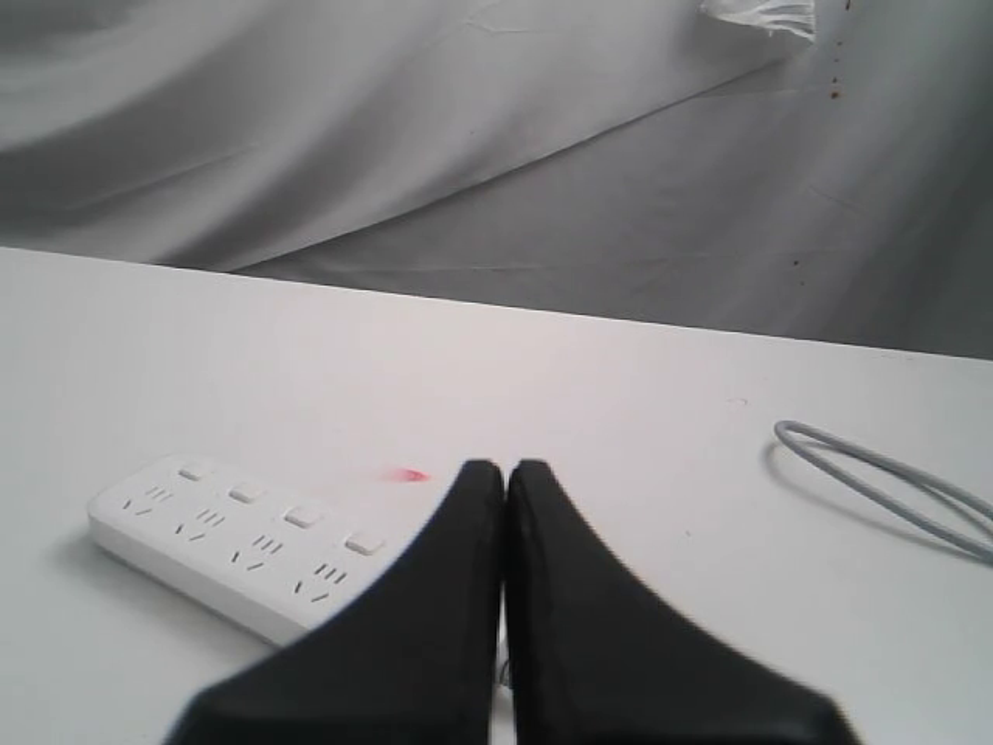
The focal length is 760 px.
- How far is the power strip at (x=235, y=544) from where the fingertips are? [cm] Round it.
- 30 centimetres
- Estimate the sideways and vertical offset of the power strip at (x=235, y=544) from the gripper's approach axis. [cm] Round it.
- left 13 centimetres, down 15 centimetres
